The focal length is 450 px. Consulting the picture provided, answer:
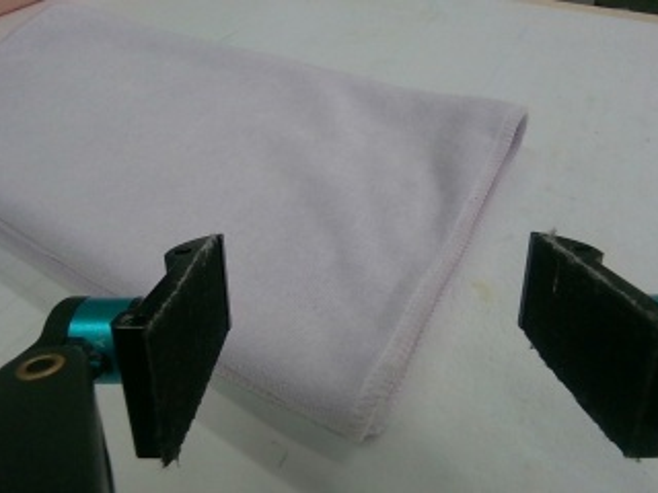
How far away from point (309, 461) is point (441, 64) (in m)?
0.269

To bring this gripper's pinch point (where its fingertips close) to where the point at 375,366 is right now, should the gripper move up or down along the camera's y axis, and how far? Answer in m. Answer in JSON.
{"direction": "down", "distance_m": 0.036}

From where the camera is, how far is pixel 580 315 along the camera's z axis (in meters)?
0.082

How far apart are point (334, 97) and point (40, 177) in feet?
0.577

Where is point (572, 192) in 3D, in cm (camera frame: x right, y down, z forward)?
(11.8, -2.6, 21.5)

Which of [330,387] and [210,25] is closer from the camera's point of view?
[330,387]

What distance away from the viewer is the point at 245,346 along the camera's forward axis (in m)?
0.167

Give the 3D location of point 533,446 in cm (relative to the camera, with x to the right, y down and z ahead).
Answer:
(6.3, 6.2, 13.8)

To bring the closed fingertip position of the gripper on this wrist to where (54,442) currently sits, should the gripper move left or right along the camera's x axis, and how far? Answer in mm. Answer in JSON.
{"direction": "left", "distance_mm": 40}

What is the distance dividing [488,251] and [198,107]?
0.653 feet

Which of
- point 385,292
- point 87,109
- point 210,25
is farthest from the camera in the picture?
point 210,25

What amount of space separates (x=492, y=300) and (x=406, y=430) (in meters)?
0.063

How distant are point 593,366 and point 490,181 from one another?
0.155 metres

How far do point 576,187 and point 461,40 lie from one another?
17.2 cm

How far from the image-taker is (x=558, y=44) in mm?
321

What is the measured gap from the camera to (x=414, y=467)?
136 mm

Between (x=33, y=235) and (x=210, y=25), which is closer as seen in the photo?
(x=33, y=235)

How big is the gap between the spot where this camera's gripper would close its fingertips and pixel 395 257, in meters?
0.082

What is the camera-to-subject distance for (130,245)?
0.205 metres

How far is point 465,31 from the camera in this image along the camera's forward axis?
34.1 cm

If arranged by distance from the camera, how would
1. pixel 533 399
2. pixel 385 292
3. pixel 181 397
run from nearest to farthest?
pixel 181 397
pixel 533 399
pixel 385 292

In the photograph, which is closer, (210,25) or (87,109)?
(87,109)

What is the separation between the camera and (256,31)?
360 mm

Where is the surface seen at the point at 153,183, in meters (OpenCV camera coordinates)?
(-0.092, -0.033, 0.234)

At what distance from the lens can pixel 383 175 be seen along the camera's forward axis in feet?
0.752

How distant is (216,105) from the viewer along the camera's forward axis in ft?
0.932

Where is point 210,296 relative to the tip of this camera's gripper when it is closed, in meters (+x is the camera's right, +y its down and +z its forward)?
(-0.034, 0.004, -0.016)
